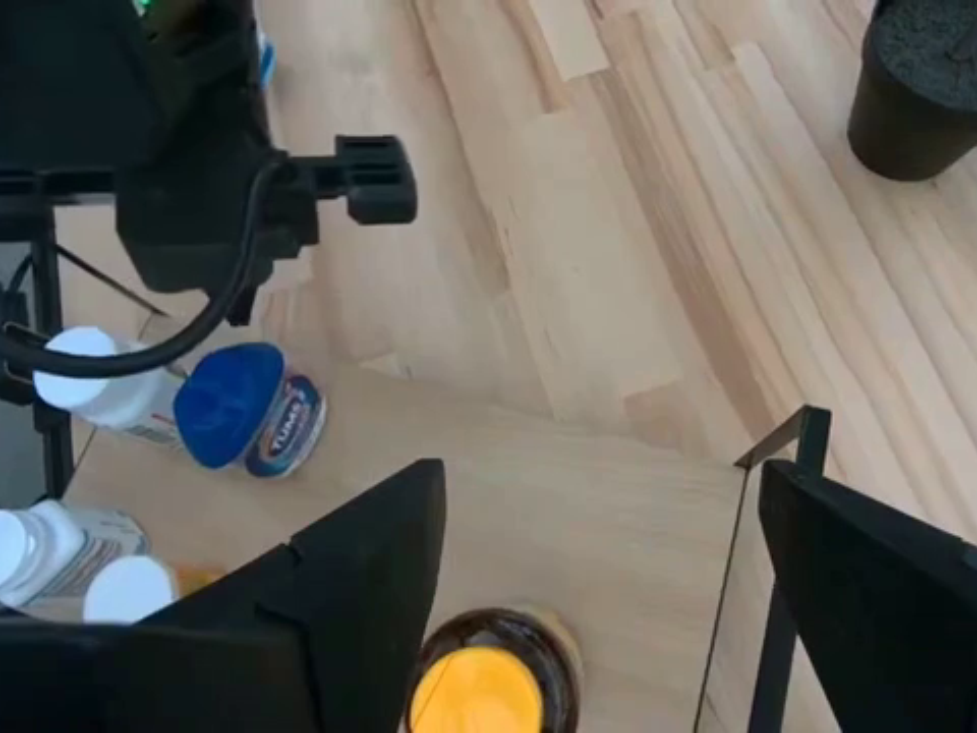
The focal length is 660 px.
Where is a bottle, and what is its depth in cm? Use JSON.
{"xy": [31, 552], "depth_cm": 31.8}
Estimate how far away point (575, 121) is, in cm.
52.6
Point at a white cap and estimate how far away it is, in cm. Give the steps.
Position in the image: (135, 587)
Opposite edges: (88, 589), (178, 589)
Apparent size = 178 − 88 = 90 px
Actual size ≈ 4.5 cm
Depth = focal length × actual size ÷ apparent size = 660 × 4.5 ÷ 90 = 33.0 cm
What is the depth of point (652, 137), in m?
0.516
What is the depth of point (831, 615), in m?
0.085
